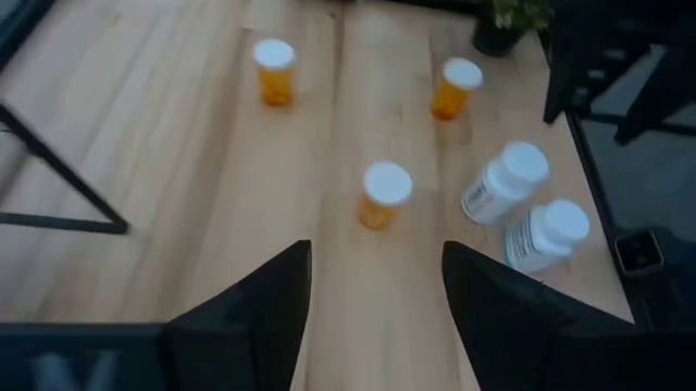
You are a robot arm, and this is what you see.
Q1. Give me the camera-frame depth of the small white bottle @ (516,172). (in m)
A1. approximately 0.321 meters

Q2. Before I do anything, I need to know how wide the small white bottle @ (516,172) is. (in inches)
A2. approximately 1.9 inches

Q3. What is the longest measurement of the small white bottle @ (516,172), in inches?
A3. approximately 4.0 inches

